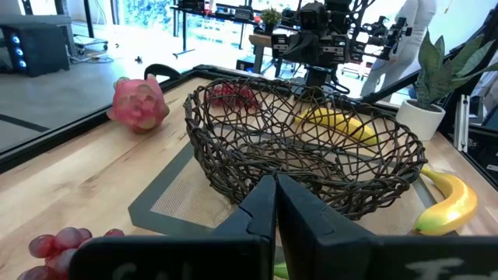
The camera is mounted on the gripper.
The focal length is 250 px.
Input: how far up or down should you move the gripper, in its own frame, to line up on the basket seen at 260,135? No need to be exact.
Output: down 4 in
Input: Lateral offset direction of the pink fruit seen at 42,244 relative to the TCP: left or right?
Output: left
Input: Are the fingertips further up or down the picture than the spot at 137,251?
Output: up
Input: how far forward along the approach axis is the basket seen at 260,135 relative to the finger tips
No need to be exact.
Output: 15 in
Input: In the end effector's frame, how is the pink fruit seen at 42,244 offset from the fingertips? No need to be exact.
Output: left 7 in, down 4 in and forward 2 in
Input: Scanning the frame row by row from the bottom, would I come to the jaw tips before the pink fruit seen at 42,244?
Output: no
